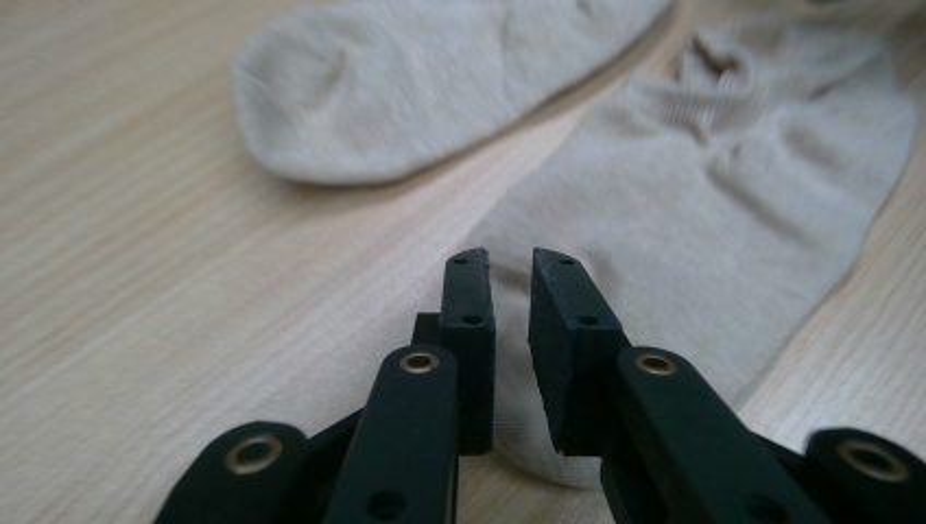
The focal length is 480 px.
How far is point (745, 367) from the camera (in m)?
0.12
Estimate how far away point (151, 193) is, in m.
0.15
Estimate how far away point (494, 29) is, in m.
0.20
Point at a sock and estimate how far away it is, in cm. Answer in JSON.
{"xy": [708, 191], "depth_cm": 14.4}
